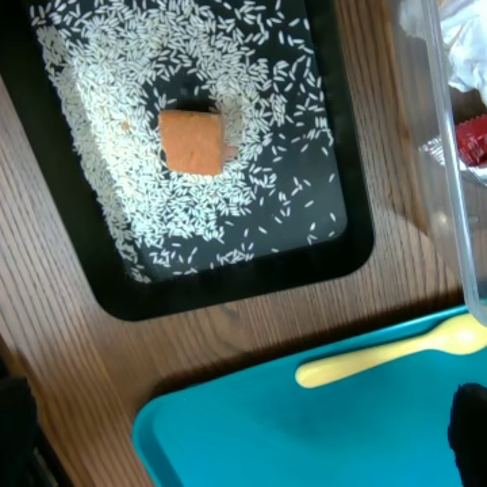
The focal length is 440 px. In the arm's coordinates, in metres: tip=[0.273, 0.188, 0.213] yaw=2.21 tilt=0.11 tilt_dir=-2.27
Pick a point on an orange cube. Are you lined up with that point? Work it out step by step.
Orange cube: pixel (192, 129)
Spot straight below the gripper: (251, 186)
Offset right in the picture: about -0.036 m
Offset up in the picture: about 0.039 m
Picture right, in the arm's axes = (cos(yaw), sin(yaw)) = (cos(2.21), sin(2.21)) = (-0.597, 0.803)
Picture up, in the arm's axes = (-sin(yaw), cos(yaw)) = (-0.803, -0.597)
Move = offset right * picture right + offset up * picture up = -0.036 * (-0.597, 0.803) + 0.039 * (-0.803, -0.597) = (-0.010, -0.052) m
Goal = tip + move = (0.273, 0.188) + (-0.010, -0.052) = (0.263, 0.136) m
Length of the move = sqrt((-0.010)^2 + (-0.052)^2) = 0.053 m
Lined up (within 0.02 m)? 0.053 >= 0.02, so no
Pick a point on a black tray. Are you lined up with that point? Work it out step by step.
Black tray: pixel (131, 299)
Spot straight below the gripper: (251, 186)
Offset right in the picture: about -0.085 m
Offset up in the picture: about -0.081 m
Picture right, in the arm's axes = (cos(yaw), sin(yaw)) = (cos(2.21), sin(2.21)) = (-0.597, 0.803)
Picture up, in the arm's axes = (-sin(yaw), cos(yaw)) = (-0.803, -0.597)
Move = offset right * picture right + offset up * picture up = -0.085 * (-0.597, 0.803) + (-0.081) * (-0.803, -0.597) = (0.116, -0.020) m
Goal = tip + move = (0.273, 0.188) + (0.116, -0.020) = (0.389, 0.168) m
Length of the move = sqrt(0.116^2 + (-0.020)^2) = 0.118 m
Lined up (within 0.02 m)? 0.118 >= 0.02, so no
